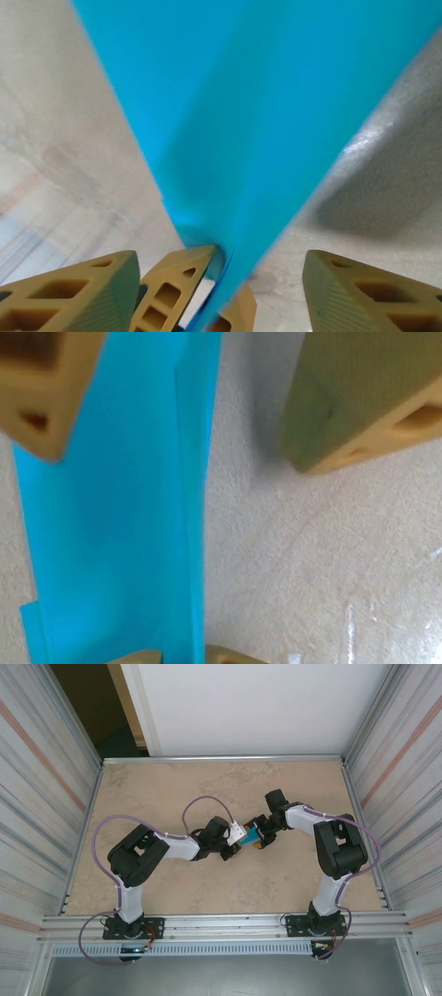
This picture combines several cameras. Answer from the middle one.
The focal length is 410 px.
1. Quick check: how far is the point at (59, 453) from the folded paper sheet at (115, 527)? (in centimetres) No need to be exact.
Looks like 4 centimetres.
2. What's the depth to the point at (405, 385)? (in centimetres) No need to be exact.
Roughly 7 centimetres.
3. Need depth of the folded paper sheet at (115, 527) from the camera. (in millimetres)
Estimated at 107 millimetres.
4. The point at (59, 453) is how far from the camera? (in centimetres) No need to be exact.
It's 7 centimetres away.
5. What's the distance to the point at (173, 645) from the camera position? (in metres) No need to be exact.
Depth: 0.10 metres.
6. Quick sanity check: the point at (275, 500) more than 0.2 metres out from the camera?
No.
